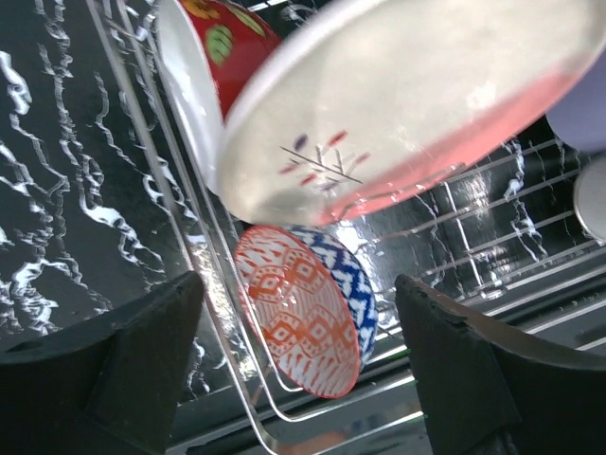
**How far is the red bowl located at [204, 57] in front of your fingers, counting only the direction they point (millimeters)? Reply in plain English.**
The forward offset of the red bowl located at [204, 57] from the gripper's fingertips along the approach axis is 95 millimeters.

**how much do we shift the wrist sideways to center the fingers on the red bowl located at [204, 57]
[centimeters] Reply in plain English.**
The lateral offset of the red bowl located at [204, 57] from the gripper fingertips is 4.7 centimeters left.

